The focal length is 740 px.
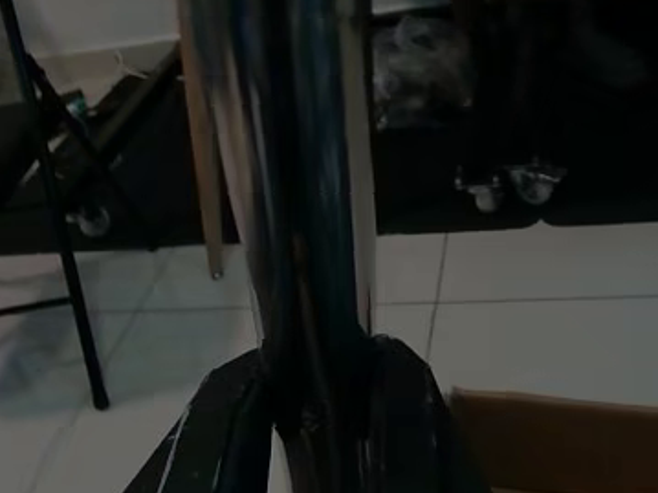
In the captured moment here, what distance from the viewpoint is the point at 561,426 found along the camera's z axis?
2.542 ft

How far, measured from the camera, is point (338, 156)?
81 millimetres

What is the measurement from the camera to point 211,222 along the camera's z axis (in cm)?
133.4

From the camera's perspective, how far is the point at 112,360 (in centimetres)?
127.3

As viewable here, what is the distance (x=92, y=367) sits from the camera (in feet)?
3.839

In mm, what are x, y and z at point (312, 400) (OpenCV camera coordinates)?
(-2, 19, 93)

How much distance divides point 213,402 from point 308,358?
13 mm

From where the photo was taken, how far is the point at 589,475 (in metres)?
0.807

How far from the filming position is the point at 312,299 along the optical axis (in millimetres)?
87

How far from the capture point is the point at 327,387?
92mm

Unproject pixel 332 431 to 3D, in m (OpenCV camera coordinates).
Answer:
(0.001, 0.024, 0.094)

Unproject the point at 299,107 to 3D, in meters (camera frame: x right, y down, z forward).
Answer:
(-0.003, -0.014, 0.077)

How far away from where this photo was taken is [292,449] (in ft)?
0.325
